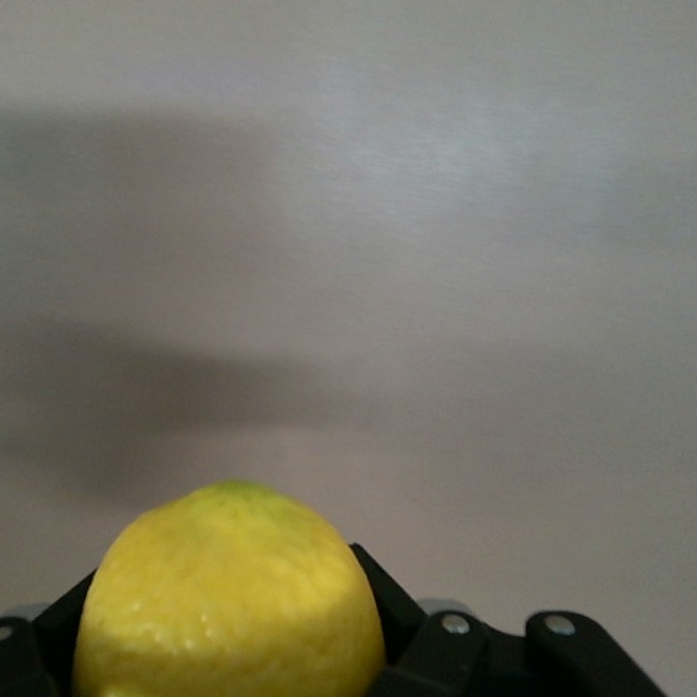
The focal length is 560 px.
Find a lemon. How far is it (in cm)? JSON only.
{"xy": [230, 594], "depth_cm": 9.2}
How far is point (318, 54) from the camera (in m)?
0.209
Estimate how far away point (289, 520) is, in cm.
10.9
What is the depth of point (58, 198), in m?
0.218
